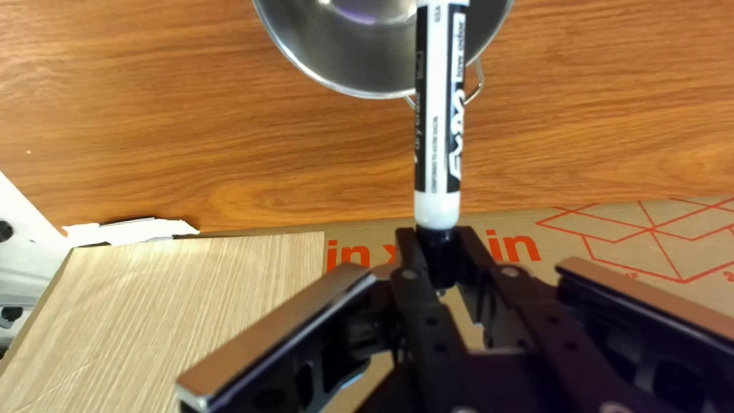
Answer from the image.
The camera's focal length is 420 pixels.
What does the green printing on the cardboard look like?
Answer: The printing on the cardboard is red rather than green, and it shows letters and a line drawing of a box-like shape.
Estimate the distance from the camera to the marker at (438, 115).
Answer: About 14.6 centimetres
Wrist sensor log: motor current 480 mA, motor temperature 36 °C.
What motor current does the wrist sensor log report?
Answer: The log reports a motor current of 480 mA.
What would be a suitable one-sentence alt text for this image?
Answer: A gripper holds a black and white marker above a wooden surface, with a round metal container nearby.
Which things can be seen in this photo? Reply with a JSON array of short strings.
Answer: ["marker", "metal bowl or pot", "wooden surface", "cardboard with red printing", "pale wood-grain board", "robot gripper"]
